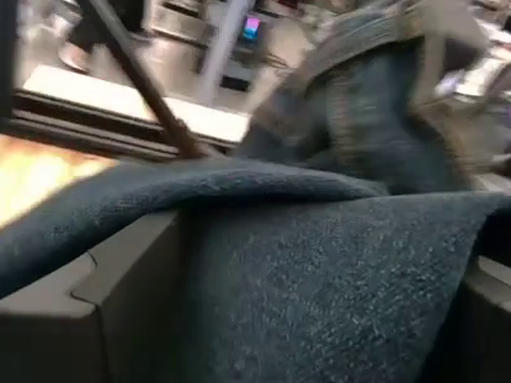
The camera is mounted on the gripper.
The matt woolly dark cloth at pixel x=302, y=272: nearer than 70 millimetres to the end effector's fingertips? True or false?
true
